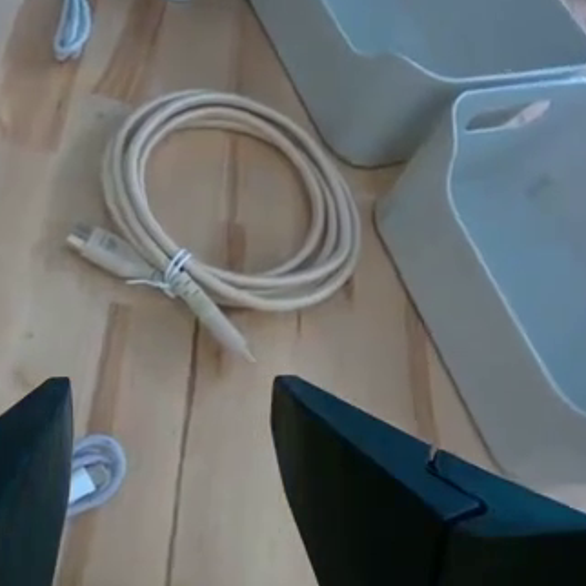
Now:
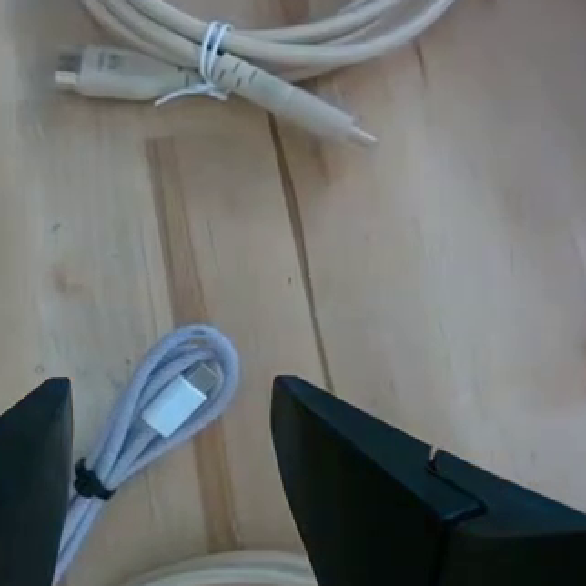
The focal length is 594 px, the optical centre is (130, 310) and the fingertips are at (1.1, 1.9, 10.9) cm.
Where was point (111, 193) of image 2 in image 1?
[76, 328]
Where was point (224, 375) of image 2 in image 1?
[112, 477]
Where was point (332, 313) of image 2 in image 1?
[193, 464]
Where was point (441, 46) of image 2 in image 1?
[313, 320]
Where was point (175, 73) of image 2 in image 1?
[147, 267]
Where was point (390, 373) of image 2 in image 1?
[217, 515]
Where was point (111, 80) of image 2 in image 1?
[104, 255]
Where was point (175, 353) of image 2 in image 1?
[84, 451]
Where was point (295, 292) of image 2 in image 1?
[174, 442]
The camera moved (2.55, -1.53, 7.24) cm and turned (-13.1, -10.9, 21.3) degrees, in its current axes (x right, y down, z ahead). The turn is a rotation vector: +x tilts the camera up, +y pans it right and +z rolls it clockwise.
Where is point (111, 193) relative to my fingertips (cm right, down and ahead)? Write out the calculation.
Match in image 1: (76, 328)
Lens distortion: small
Without the rotation = (76, 328) rotated by (13.1, 10.9, -21.3) degrees = (172, 191)
Disparity in x = 172 - 111 = 61 px
Pixels from centre = 172 - 130 = 42 px
Depth = (focal length * move right - pixels from centre * move ahead) / disparity = (594 * 2.55 - 42 * 7.24) / 61 = (1514.7 - 304.08) / 61 = 1210.62 / 61 = 19.8 cm
Right of the camera = (x - centre x) * depth / focal length = (111 - 130) * 19.8 / 594 = -0.6 cm
Down from the camera = (y - centre y) * depth / focal length = (193 - 310) * 19.8 / 594 = -3.9 cm
From the fingertips = (right, down, depth) - fingertips = (-0.6, -3.9, 19.8) - (1.1, 1.9, 10.9) = (-1.7, -5.8, 8.9) cm
Would closing now pinch that exact spot? no
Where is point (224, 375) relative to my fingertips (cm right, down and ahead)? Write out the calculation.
Match in image 1: (112, 477)
Lens distortion: small
Without the rotation = (112, 477) rotated by (13.1, 10.9, -21.3) degrees = (259, 316)
Disparity in y = 316 - 375 = -59 px
Pixels from centre = 316 - 310 = 6 px
Depth = (focal length * move down - pixels from centre * move ahead) / disparity = (594 * (-1.53) - 6 * 7.24) / (-59) = (-908.82 - 43.44) / (-59) = -952.26 / (-59) = 16.1 cm
Right of the camera = (x - centre x) * depth / focal length = (224 - 130) * 16.1 / 594 = 2.5 cm
Down from the camera = (y - centre y) * depth / focal length = (375 - 310) * 16.1 / 594 = 1.8 cm
From the fingertips = (right, down, depth) - fingertips = (2.5, 1.8, 16.1) - (1.1, 1.9, 10.9) = (1.4, -0.1, 5.2) cm
Would closing now pinch that exact spot? no
